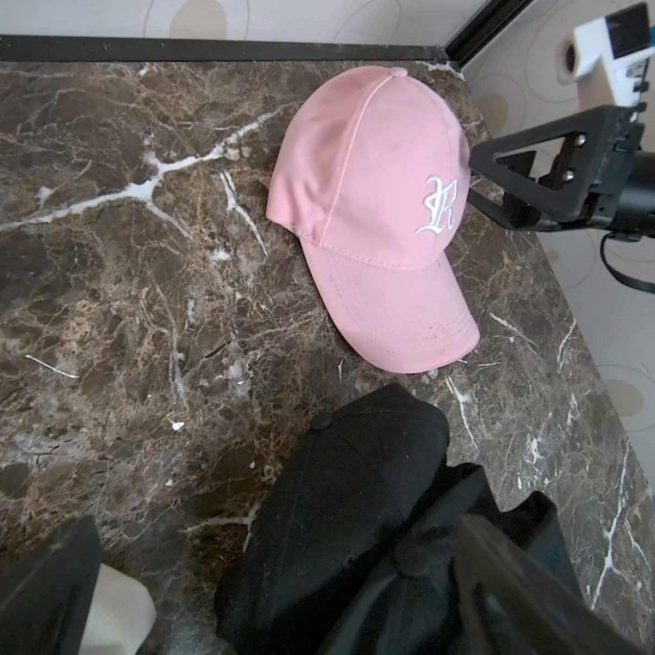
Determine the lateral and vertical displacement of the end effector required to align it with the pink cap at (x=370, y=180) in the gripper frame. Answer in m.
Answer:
It's 0.067 meters to the right and 0.057 meters up.
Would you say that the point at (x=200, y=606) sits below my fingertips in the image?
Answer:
Yes.
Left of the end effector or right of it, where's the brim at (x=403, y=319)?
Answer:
That's right.
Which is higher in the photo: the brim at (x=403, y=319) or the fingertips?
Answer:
The brim at (x=403, y=319) is higher in the photo.
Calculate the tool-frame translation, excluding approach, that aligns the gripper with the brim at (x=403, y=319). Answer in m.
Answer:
Aligning the claw with the brim at (x=403, y=319) in the tool frame takes 0.107 meters to the right and 0.044 meters down.
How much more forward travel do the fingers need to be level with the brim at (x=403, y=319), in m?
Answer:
0.208 meters ahead.
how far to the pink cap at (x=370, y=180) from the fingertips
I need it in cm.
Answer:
I'd put it at 22.3 centimeters.
